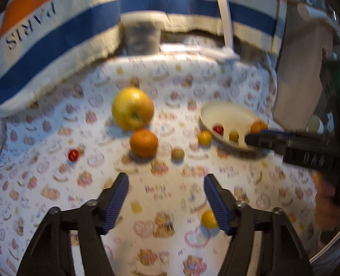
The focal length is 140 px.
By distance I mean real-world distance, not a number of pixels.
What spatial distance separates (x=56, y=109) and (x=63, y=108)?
0.02 m

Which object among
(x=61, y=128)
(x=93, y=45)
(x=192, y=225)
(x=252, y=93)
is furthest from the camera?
(x=252, y=93)

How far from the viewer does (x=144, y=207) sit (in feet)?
0.60

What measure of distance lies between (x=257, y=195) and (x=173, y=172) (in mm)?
159

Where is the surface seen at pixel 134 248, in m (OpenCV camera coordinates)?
(-0.043, 0.141, 0.135)

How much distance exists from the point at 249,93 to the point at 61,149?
1.815ft

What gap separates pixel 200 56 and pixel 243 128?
0.718 ft

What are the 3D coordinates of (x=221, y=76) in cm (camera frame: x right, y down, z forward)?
(14.4, -17.1, 34.6)

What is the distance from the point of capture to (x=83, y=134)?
0.923ft

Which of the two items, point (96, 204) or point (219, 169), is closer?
point (96, 204)

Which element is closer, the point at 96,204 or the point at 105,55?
the point at 96,204

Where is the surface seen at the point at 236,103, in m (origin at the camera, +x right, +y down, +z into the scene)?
(0.215, -0.113, 0.410)

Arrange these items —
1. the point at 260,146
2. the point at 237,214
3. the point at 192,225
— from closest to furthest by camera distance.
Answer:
the point at 237,214 → the point at 260,146 → the point at 192,225

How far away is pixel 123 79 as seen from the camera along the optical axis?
0.28m

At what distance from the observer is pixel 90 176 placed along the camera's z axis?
0.21 meters

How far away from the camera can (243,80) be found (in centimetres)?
37.8

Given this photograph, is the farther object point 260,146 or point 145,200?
point 145,200

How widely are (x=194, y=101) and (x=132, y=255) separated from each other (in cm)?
36.9

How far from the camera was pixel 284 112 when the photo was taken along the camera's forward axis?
387 mm

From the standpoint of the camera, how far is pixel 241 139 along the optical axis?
0.30 metres

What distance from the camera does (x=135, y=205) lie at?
0.18 metres

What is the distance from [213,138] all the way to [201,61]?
189mm

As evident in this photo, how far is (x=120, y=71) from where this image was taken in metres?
0.26
